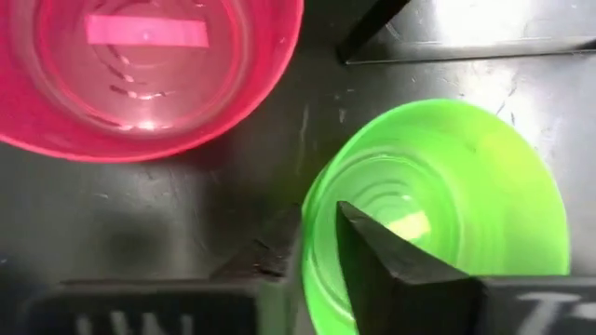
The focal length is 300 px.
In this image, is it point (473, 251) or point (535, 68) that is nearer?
point (473, 251)

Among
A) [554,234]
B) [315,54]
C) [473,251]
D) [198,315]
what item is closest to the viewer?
[198,315]

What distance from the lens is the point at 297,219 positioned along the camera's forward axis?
3.48 inches

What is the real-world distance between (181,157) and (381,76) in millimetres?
116

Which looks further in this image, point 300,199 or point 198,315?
point 300,199

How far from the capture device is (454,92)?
18.1 cm

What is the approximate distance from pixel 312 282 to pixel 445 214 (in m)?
0.073

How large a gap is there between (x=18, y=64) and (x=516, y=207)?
21.2 centimetres

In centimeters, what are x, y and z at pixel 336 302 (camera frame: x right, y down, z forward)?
(1.7, 5.7, 12.6)

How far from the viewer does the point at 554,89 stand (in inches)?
7.91

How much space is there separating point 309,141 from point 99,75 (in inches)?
4.00

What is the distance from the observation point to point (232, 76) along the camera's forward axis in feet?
0.472

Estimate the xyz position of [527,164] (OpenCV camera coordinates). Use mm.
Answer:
(92, -1, 118)

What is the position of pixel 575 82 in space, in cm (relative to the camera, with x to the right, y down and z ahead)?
(19.3, -5.8, 20.6)

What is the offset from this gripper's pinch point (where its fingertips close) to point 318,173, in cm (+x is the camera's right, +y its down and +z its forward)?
(0.1, -1.5, 4.7)

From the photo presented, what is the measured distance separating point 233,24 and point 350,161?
0.285 ft

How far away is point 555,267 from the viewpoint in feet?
0.375

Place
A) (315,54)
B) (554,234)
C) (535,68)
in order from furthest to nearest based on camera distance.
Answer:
(535,68) → (315,54) → (554,234)

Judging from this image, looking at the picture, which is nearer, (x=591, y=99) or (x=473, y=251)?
(x=473, y=251)

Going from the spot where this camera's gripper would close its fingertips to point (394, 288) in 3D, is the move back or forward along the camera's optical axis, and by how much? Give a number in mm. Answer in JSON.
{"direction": "back", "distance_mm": 48}

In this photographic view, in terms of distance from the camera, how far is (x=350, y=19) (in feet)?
0.552

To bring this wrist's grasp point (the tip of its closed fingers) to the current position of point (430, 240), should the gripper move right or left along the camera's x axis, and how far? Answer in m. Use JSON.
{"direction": "right", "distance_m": 0.055}

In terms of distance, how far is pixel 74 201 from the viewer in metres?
0.130

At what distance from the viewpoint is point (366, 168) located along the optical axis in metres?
0.137

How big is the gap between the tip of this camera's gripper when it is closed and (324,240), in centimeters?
2.2

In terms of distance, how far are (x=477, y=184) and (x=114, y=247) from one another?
6.46 inches

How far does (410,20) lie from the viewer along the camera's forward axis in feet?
0.585
